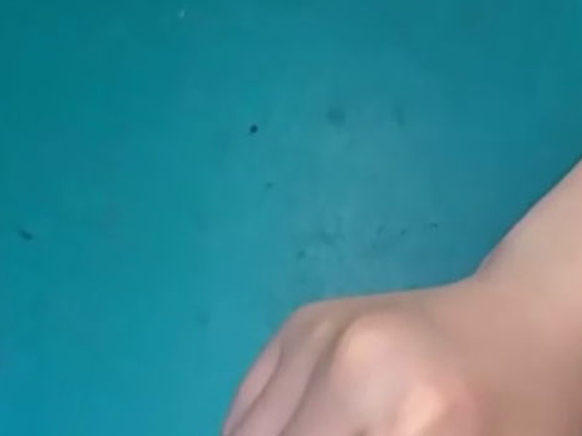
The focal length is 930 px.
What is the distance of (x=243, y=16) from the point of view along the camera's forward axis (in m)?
0.411

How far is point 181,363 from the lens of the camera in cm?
35.2

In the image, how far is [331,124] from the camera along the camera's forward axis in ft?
1.266

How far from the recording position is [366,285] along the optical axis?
1.183ft

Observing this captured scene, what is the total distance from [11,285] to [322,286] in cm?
11.9

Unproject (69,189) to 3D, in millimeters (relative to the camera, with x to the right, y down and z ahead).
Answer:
(-89, -12, 384)

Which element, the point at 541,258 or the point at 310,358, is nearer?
the point at 310,358

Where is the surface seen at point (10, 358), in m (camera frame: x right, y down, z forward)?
(-0.102, 0.051, 0.354)

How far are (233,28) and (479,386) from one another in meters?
0.233

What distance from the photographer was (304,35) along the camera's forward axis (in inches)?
15.85

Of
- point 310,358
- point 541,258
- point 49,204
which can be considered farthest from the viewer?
point 49,204

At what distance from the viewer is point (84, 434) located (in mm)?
340

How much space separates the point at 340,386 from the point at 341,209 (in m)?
0.144

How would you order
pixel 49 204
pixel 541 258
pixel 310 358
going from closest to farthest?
1. pixel 310 358
2. pixel 541 258
3. pixel 49 204

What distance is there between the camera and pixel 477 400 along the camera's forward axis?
224 mm

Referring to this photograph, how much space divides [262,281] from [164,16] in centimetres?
13.3

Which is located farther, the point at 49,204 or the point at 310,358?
the point at 49,204

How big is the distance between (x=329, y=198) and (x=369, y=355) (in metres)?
0.145

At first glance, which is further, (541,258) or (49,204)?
(49,204)

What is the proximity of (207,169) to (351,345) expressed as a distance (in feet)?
0.539

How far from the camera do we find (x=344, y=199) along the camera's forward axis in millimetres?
372

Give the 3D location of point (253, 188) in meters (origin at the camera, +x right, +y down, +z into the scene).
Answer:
(-0.015, -0.012, 0.379)

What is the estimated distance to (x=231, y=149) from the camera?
38.8cm
